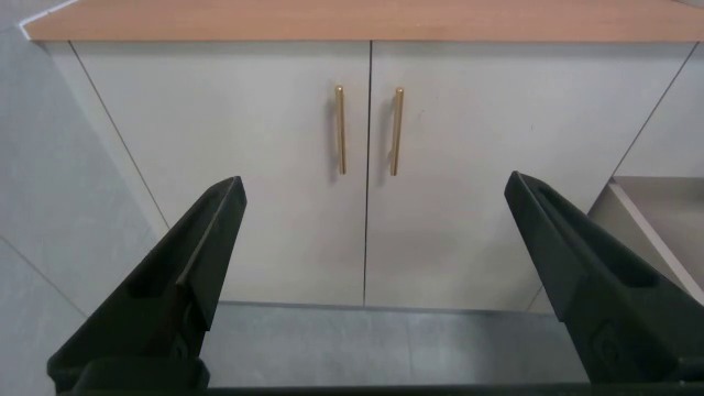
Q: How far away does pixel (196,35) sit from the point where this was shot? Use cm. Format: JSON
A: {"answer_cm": 44.7}
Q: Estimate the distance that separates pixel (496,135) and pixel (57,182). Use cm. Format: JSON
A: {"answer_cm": 65.0}
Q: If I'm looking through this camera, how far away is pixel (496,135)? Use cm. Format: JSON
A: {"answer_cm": 53.0}
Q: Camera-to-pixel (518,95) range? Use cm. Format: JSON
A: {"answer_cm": 48.2}
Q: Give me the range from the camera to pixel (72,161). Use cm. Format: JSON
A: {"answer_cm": 53.9}
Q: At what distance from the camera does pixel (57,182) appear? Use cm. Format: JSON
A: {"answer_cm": 51.6}
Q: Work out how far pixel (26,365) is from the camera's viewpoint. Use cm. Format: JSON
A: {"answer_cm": 47.7}
